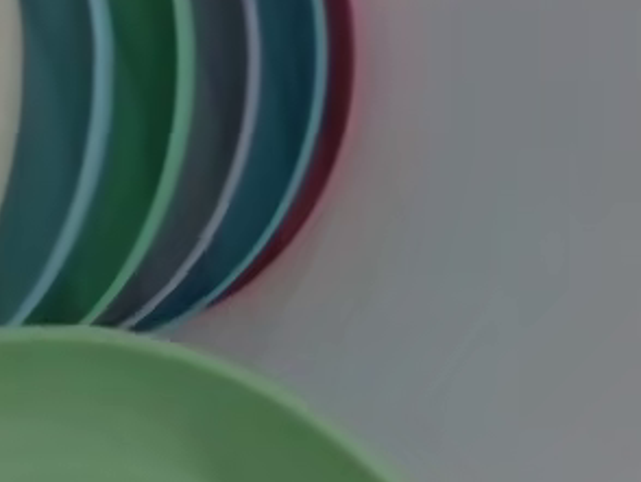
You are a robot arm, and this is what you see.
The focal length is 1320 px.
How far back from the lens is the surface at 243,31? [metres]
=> 0.391 m
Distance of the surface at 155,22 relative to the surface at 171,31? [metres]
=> 0.005 m
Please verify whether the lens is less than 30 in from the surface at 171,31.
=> Yes
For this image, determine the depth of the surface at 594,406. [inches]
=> 17.1 in
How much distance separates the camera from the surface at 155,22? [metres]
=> 0.358 m
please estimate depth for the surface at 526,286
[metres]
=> 0.439 m
